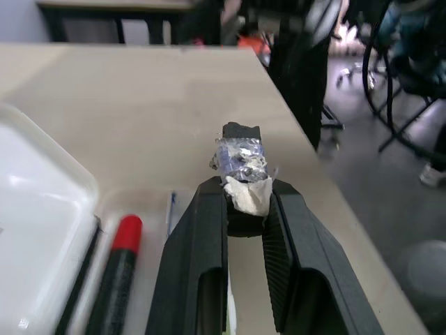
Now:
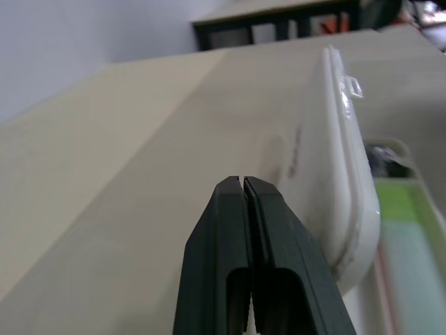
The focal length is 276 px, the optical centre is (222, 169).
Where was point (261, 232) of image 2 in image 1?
on the gripper
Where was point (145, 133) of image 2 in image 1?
out of view
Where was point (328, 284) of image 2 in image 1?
on the gripper
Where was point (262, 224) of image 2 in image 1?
on the gripper
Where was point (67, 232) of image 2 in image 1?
out of view
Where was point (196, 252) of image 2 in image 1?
on the gripper
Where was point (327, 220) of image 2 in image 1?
on the gripper
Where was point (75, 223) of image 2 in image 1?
out of view
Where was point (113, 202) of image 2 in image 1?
out of view
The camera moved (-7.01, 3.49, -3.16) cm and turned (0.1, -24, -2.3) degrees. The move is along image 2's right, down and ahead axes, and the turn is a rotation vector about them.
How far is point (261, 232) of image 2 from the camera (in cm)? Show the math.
Match in image 1: it moves with the camera, so can't triangulate
Depth by eye ≈ 6.8 cm
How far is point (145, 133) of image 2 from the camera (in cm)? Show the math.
Match in image 1: out of view, so can't triangulate
Depth by eye ≈ 40.3 cm
